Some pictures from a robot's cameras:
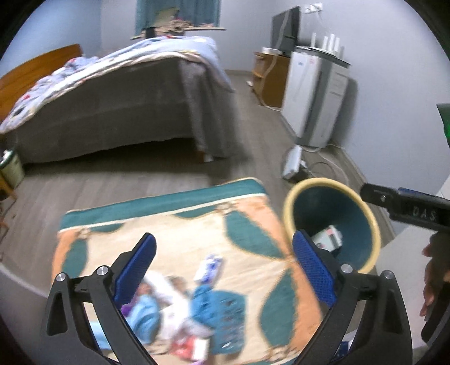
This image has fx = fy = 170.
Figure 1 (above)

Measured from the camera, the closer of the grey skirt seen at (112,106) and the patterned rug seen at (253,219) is the patterned rug.
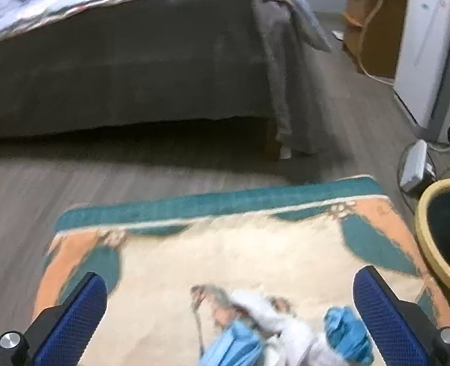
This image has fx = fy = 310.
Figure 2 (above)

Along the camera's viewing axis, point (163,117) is 86 cm out.
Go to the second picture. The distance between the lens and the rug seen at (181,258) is 38 cm.
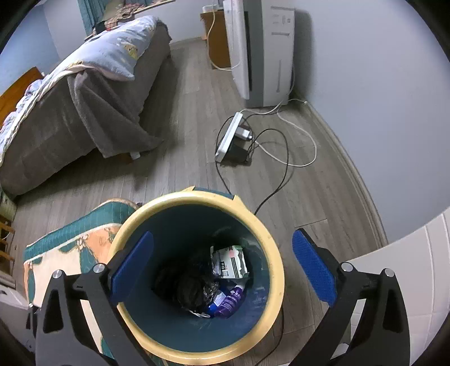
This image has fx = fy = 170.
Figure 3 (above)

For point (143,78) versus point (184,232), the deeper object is point (143,78).
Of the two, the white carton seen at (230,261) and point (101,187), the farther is point (101,187).
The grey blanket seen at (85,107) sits 39 cm from the camera.
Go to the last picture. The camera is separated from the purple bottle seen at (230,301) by 32 cm.
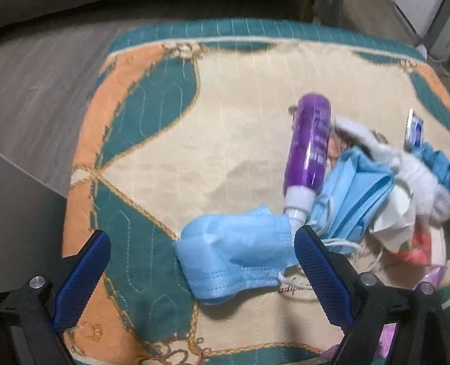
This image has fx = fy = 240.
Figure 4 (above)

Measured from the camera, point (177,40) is 24 cm away.
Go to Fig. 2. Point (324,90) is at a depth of 131 cm.
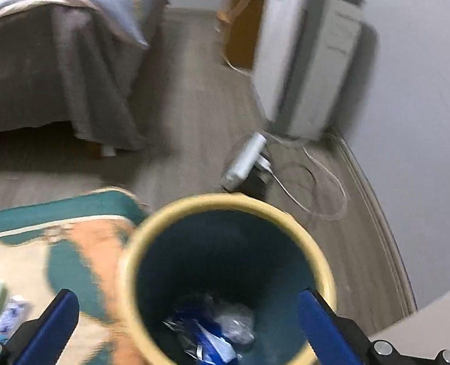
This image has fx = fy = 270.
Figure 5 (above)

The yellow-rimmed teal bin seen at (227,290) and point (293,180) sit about 47 cm from each other.
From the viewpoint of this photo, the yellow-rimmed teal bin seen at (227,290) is 48 cm away.
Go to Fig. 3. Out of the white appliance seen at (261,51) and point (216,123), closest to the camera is the white appliance seen at (261,51).
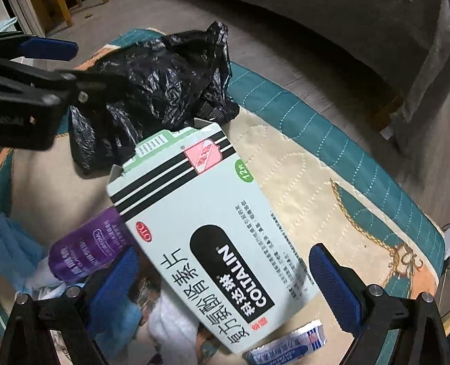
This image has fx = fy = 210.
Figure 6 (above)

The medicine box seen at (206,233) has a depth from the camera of 10 cm.
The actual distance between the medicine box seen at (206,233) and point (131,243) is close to 5 cm.
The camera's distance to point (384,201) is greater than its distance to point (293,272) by 3 cm.
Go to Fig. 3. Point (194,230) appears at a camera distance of 32 cm.
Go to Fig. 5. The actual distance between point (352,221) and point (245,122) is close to 53 cm.
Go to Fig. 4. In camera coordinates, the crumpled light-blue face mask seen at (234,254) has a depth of 14 cm.
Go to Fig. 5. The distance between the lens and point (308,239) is 35 cm.
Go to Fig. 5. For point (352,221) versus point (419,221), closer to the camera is point (419,221).
